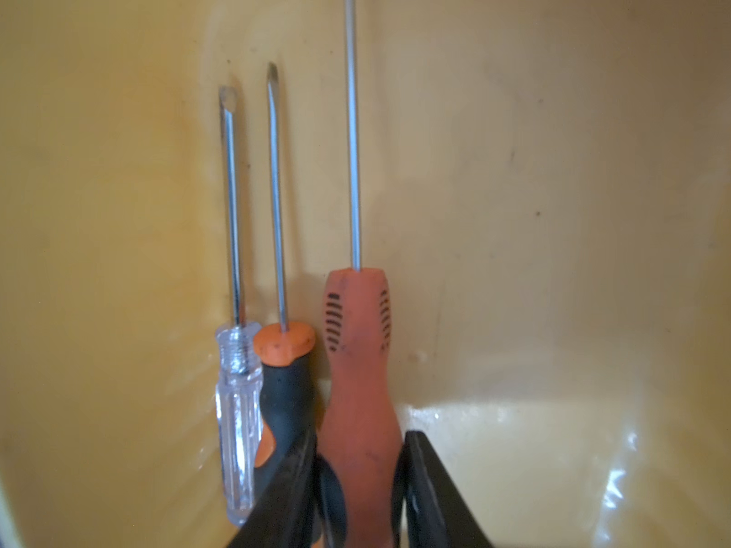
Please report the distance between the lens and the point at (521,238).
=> 0.087 m
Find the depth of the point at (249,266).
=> 0.107 m
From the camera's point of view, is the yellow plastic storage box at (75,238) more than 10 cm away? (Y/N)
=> N
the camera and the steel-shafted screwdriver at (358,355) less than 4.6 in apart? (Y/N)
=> Y
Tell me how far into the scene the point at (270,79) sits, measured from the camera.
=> 0.092 m
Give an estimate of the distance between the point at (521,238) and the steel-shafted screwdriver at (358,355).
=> 0.055 m
